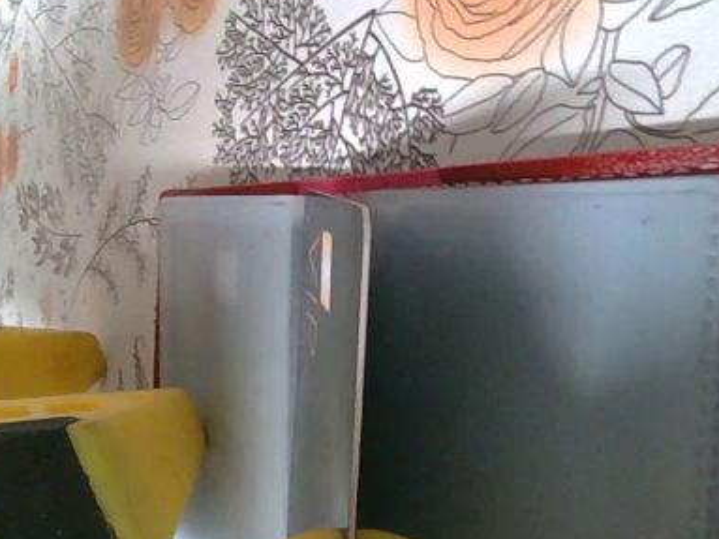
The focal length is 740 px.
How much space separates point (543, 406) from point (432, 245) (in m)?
0.028

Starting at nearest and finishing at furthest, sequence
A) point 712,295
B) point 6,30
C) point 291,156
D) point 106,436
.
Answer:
point 712,295, point 106,436, point 291,156, point 6,30

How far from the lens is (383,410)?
0.368 feet

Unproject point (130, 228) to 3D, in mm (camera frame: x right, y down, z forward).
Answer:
(-70, -13, 224)

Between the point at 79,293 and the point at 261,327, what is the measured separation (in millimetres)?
150

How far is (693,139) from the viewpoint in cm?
8.2

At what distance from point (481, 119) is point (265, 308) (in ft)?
0.180

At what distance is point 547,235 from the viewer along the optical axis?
0.283 feet

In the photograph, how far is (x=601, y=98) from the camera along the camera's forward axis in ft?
0.302

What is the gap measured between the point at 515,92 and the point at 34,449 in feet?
0.310

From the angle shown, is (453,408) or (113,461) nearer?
(453,408)

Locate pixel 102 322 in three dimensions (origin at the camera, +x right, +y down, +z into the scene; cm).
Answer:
(-8.7, 1.8, 24.4)

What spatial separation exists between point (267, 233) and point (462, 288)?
2.00 inches

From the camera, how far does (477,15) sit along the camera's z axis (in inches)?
4.30

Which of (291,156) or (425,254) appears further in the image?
(291,156)

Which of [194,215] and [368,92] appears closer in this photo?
[368,92]

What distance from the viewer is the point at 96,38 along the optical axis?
0.834 ft

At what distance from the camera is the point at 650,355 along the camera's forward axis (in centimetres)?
7.6

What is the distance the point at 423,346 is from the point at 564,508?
30 millimetres

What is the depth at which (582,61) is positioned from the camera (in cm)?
9.4

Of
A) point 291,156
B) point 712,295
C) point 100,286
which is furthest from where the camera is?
point 100,286

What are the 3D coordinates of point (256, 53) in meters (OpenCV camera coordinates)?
(-0.023, -0.048, 0.163)

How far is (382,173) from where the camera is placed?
12.6cm
